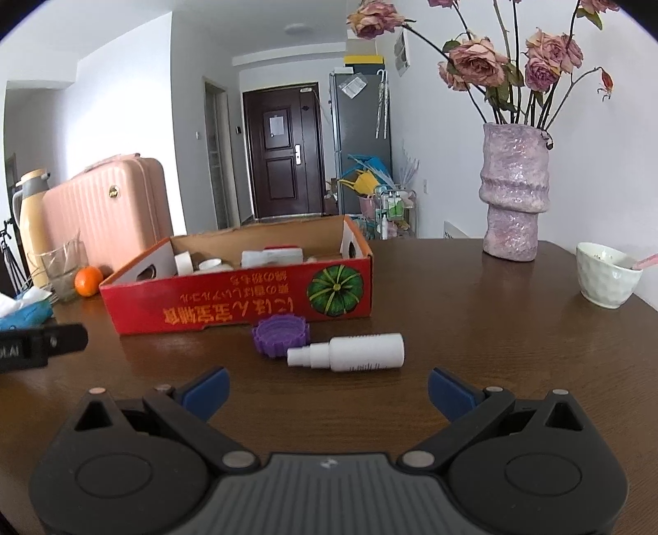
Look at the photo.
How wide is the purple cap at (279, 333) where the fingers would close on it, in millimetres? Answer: about 53 millimeters
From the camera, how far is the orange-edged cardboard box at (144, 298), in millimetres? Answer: about 303 millimeters
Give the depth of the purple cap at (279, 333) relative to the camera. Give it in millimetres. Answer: about 279 millimeters
